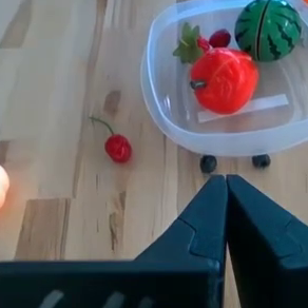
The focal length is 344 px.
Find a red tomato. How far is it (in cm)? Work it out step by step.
Position in the image: (224, 79)
Opposite edges: (199, 103), (247, 55)
Span in the image = √((247 - 199)² + (103 - 55)²) = 68 px
True span ≈ 6.1 cm
Depth = focal length · true span / span in the image = 344 · 6.1 / 68 = 30.9 cm
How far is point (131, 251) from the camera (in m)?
0.27
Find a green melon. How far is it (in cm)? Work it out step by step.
Position in the image: (266, 22)
Opposite edges: (245, 6), (290, 52)
Span in the image = √((290 - 245)² + (52 - 6)²) = 64 px
True span ≈ 6.3 cm
Depth = focal length · true span / span in the image = 344 · 6.3 / 64 = 33.9 cm
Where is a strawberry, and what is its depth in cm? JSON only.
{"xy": [192, 44], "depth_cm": 35.1}
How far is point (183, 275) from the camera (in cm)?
3.5
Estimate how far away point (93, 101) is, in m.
0.35
